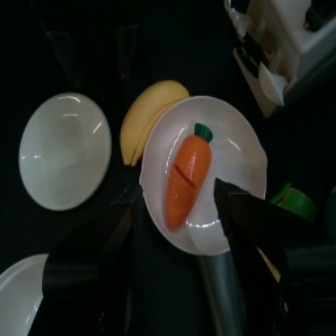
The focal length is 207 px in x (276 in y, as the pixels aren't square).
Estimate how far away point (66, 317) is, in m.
0.066
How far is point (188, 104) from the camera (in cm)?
21.4
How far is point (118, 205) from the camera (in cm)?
11.0
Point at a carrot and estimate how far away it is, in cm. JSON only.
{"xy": [191, 173], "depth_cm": 19.5}
